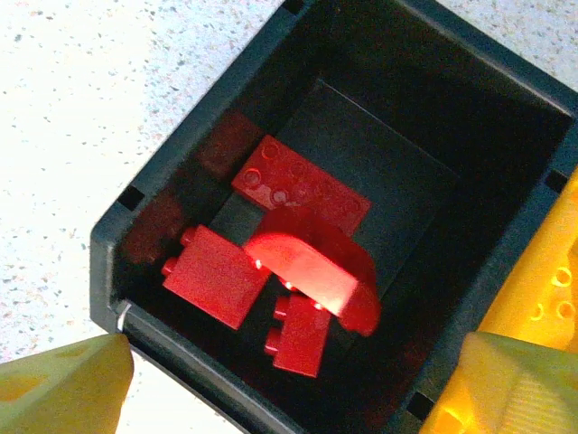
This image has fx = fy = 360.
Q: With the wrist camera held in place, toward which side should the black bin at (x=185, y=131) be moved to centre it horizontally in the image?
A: Right.
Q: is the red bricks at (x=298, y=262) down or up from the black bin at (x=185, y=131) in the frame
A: Down.
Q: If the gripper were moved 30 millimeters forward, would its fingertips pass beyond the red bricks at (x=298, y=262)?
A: No.
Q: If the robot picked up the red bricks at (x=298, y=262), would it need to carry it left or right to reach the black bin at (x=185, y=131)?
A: Left.
